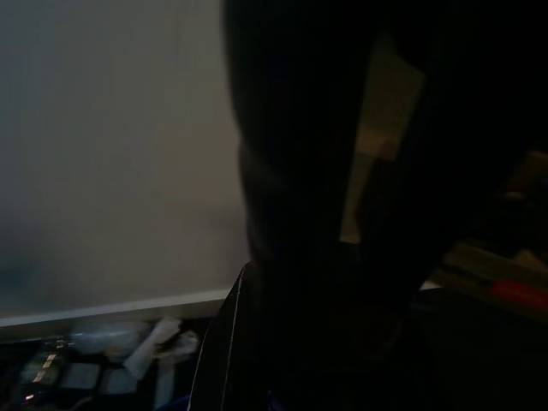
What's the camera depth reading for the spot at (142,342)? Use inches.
about 26.1 inches
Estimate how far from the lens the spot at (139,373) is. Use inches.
about 25.0 inches
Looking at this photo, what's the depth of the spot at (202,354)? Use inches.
about 2.8 inches
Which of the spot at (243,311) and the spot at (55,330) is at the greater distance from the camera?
the spot at (55,330)
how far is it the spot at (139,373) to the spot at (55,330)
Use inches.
about 7.9 inches
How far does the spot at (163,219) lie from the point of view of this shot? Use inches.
about 17.9 inches
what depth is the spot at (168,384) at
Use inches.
about 25.6 inches
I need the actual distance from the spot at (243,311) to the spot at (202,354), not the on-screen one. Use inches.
about 0.5 inches
